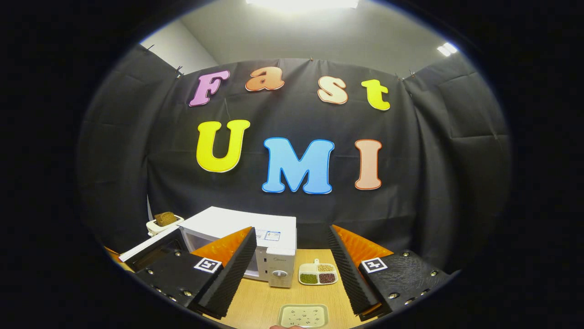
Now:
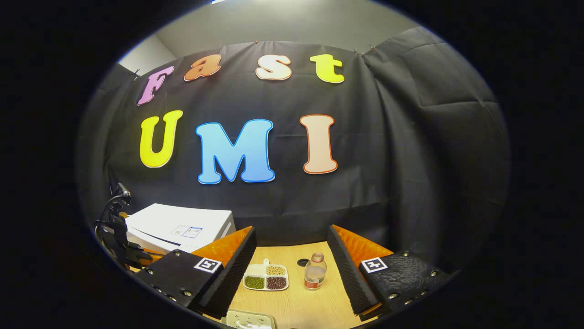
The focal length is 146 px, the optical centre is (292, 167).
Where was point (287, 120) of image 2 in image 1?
[344, 142]
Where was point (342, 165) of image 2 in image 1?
[385, 183]
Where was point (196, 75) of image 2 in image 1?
[259, 87]
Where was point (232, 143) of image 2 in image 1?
[299, 159]
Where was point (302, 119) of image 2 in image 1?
[357, 143]
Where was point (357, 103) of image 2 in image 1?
[400, 129]
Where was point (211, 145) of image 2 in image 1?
[278, 158]
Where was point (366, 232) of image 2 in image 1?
[395, 239]
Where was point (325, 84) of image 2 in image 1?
[375, 110]
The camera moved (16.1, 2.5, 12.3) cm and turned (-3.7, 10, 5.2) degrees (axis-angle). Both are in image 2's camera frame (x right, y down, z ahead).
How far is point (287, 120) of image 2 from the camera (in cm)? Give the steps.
Match in image 1: (344, 142)
Lens distortion: too large to triangulate
Depth by eye: about 63.3 cm
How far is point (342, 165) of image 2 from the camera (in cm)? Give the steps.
Match in image 1: (385, 183)
Lens distortion: too large to triangulate
Depth by eye: about 67.6 cm
